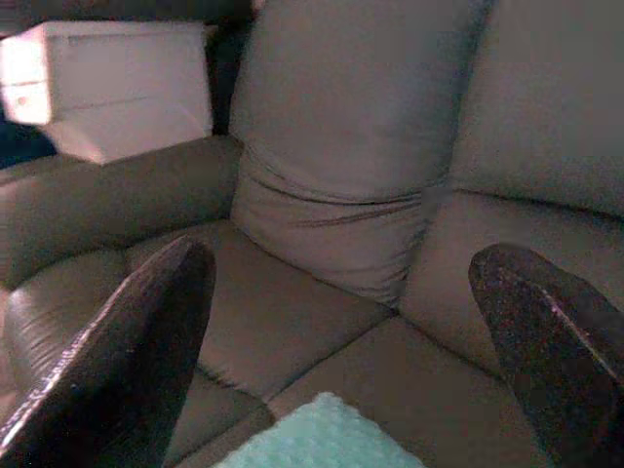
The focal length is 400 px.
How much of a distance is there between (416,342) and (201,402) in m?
0.324

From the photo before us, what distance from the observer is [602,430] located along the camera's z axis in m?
0.060

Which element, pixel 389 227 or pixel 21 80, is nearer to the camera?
pixel 389 227

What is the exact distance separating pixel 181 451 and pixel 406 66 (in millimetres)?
591

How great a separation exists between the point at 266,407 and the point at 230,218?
51.9cm

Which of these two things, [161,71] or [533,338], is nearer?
[533,338]

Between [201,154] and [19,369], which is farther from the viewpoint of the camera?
[201,154]

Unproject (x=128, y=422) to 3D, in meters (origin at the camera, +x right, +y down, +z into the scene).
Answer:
(-0.028, 0.029, 0.059)

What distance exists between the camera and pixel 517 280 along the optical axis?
7.9 cm

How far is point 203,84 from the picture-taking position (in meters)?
1.023

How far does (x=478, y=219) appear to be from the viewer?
565 millimetres

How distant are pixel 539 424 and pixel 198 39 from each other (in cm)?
109.3

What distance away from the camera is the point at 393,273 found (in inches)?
26.06

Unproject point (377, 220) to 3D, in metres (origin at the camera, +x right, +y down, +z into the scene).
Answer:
(0.110, -0.014, 0.659)

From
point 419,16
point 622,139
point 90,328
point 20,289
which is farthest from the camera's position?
point 20,289

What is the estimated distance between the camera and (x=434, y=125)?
0.594 meters

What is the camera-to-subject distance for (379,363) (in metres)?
0.565

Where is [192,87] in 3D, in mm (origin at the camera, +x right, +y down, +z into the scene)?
(-304, -362, 1003)

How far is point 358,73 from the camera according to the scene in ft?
2.041

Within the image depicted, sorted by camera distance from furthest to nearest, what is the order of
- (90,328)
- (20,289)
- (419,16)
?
(20,289), (419,16), (90,328)

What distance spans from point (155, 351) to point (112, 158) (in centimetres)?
96.8

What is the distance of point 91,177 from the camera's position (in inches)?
33.60

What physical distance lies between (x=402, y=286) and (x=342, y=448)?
0.325 m
